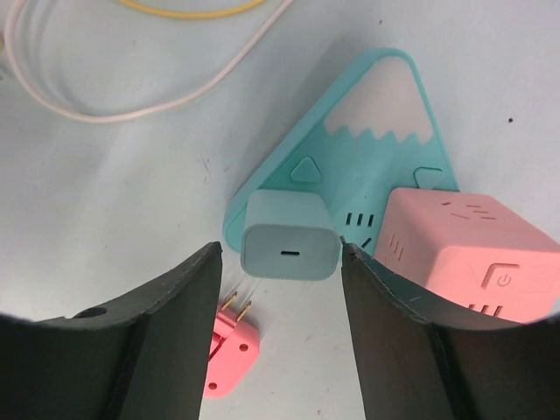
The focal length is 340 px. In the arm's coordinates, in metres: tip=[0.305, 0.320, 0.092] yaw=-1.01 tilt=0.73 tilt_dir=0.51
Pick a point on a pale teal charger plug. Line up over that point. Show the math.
Pale teal charger plug: at (290, 242)
Spot straight below the gripper: (281, 251)
Offset right in the picture: about 0.004 m
Offset up in the picture: about 0.006 m
Picture right, in the arm's axes = (cos(yaw), sin(yaw)) = (cos(-1.01), sin(-1.01)) = (0.532, -0.847)
Picture up, in the arm's axes = (-sin(yaw), cos(yaw)) = (0.847, 0.532)
Move = offset right * picture right + offset up * picture up = 0.004 * (0.532, -0.847) + 0.006 * (0.847, 0.532) = (0.007, 0.000) m
New position = tip + move = (0.305, 0.320) + (0.007, 0.000) = (0.312, 0.320) m
Distance to move = sqrt(0.007^2 + 0.000^2) = 0.007 m
Lined up already (within 0.02 m)? 0.007 < 0.02, so yes
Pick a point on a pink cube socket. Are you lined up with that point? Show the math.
Pink cube socket: at (458, 244)
Spot straight below the gripper: (281, 251)
Offset right in the picture: about 0.069 m
Offset up in the picture: about 0.006 m
Picture right, in the arm's axes = (cos(yaw), sin(yaw)) = (cos(-1.01), sin(-1.01)) = (0.532, -0.847)
Picture up, in the arm's axes = (-sin(yaw), cos(yaw)) = (0.847, 0.532)
Move = offset right * picture right + offset up * picture up = 0.069 * (0.532, -0.847) + 0.006 * (0.847, 0.532) = (0.042, -0.055) m
New position = tip + move = (0.305, 0.320) + (0.042, -0.055) = (0.347, 0.265) m
Distance to move = sqrt(0.042^2 + (-0.055)^2) = 0.069 m
Lined up (within 0.02 m)? 0.069 >= 0.02, so no
